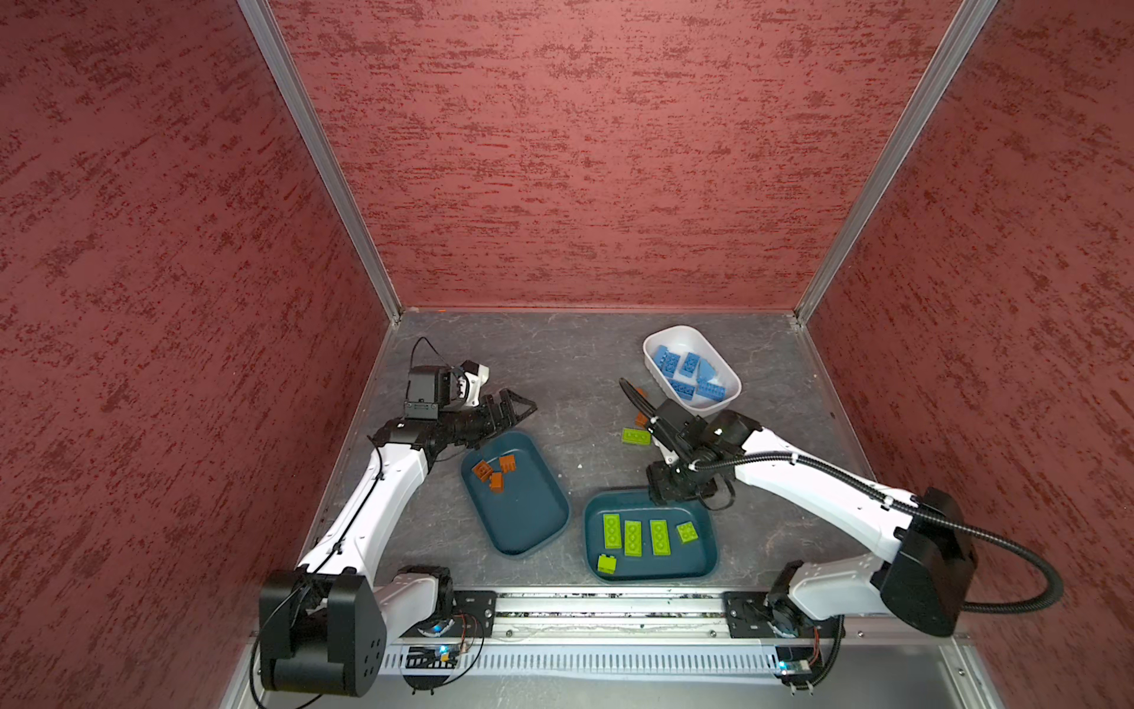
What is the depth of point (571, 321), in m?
1.234
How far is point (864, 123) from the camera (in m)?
0.888
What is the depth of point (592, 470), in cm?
93.4
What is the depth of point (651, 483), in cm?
72.2
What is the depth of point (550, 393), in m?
1.064
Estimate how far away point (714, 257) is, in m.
1.138
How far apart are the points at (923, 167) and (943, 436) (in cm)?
53.5
